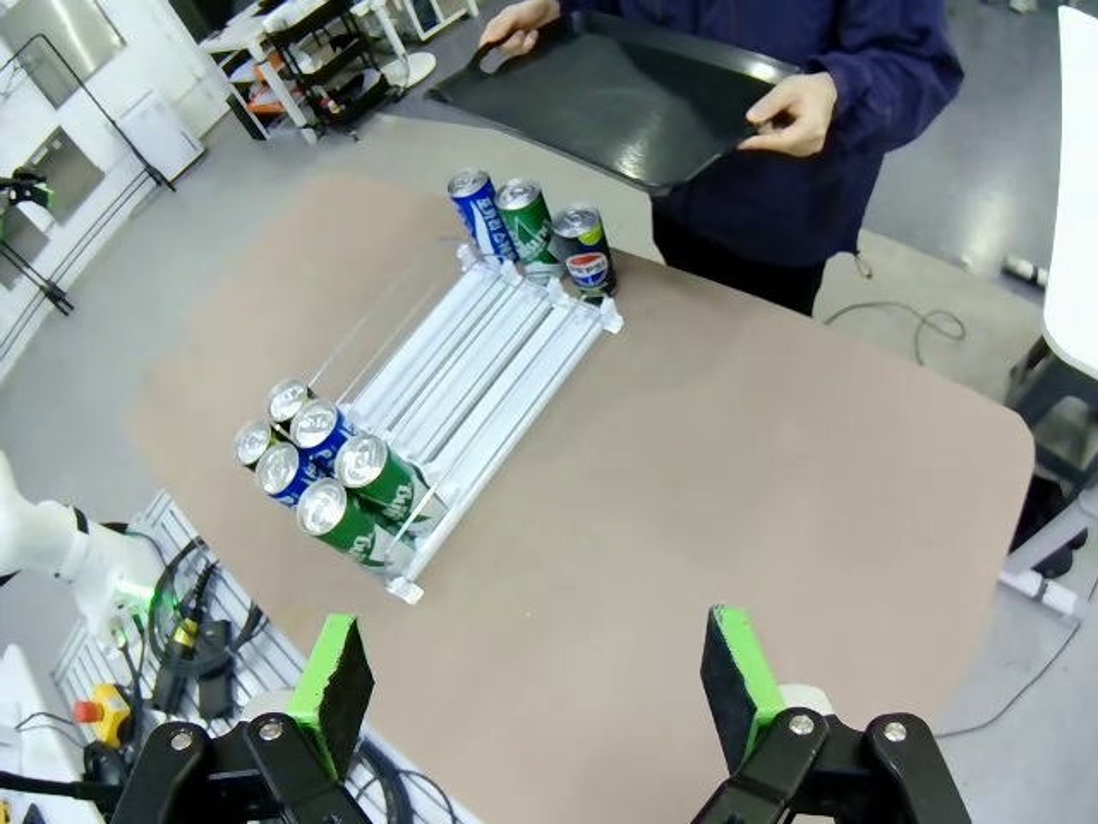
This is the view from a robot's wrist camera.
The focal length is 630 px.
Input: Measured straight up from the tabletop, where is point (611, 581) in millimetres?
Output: 0 mm
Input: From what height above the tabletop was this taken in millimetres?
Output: 551 mm
